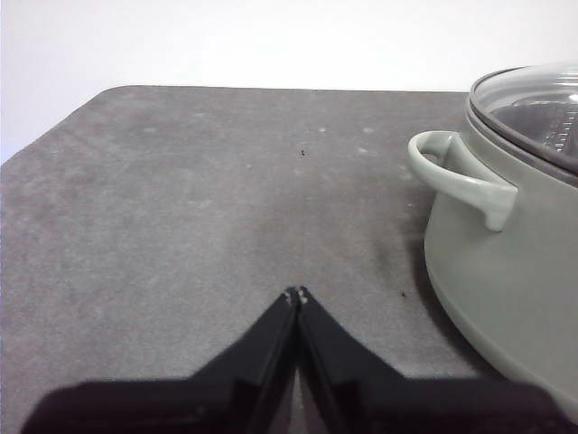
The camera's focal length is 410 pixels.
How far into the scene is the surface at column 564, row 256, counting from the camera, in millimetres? 176 millimetres.
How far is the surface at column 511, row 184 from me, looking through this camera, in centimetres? 19.2 centimetres.
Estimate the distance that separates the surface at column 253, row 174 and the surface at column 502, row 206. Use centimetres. 30.6 centimetres.
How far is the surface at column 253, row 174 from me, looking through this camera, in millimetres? 460 millimetres.
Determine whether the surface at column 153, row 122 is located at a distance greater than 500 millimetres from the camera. Yes.
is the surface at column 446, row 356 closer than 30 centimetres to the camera Yes.
